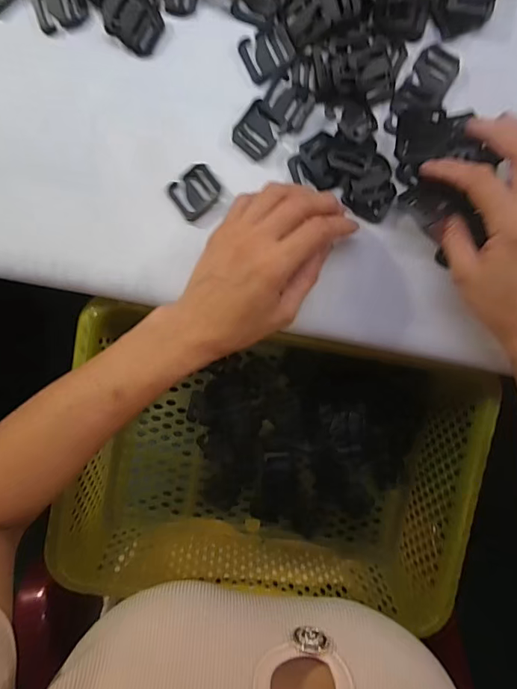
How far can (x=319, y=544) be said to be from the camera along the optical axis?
0.46 metres

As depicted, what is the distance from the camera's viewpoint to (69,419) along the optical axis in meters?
0.28

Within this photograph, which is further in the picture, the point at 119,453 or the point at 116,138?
the point at 119,453

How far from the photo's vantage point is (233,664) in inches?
8.66

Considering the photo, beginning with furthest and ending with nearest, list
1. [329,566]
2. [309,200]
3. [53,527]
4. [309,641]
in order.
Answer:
1. [329,566]
2. [53,527]
3. [309,200]
4. [309,641]

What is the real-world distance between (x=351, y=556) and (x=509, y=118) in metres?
0.41

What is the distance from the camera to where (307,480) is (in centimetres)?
45.1

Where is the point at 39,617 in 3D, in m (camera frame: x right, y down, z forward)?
(-0.240, 0.299, 0.475)

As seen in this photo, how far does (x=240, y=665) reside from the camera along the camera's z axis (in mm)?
220

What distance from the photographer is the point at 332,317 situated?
0.32 metres

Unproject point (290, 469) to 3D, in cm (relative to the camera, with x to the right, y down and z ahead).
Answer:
(3.4, 13.0, 45.2)

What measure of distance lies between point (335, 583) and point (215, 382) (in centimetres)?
22.2

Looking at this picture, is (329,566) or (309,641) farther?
(329,566)

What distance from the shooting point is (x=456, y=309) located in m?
0.32

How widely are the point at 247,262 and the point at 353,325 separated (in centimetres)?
10.6

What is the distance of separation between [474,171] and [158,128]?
0.21 metres

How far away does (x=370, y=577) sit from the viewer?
0.43m

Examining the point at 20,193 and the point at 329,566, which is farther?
the point at 329,566

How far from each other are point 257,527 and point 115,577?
147 mm

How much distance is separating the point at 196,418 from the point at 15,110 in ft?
0.97

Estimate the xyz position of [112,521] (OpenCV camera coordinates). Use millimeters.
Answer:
(-148, 180, 440)

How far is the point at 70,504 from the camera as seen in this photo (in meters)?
0.36

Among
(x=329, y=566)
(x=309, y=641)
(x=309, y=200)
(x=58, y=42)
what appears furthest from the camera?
(x=329, y=566)
